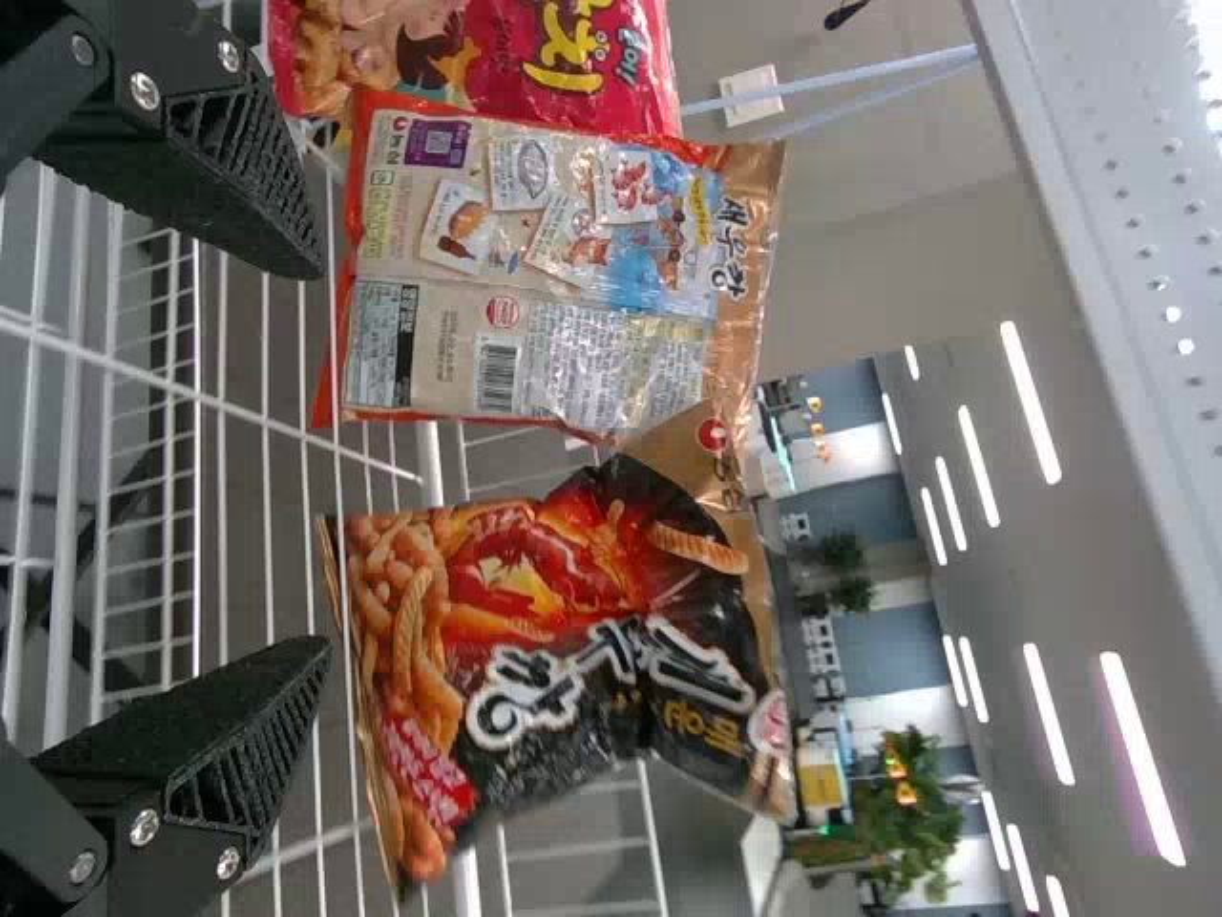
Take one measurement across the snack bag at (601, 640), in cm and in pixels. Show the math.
Physical size ~ 16.9 cm
Edge pixels: (359, 688), (771, 607)
Apparent size = sqrt((771 - 359)**2 + (688 - 607)**2) = 420 px
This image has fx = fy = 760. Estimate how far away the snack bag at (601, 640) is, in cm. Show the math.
Distance = focal length * physical size / apparent size = 760 * 16.9 / 420 = 30.6 cm
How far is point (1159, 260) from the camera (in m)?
0.34
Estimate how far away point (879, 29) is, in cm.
151.6
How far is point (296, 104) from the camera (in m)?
0.37
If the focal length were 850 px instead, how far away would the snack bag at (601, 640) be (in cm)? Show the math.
Distance = focal length * physical size / apparent size = 850 * 16.9 / 420 = 34.2 cm
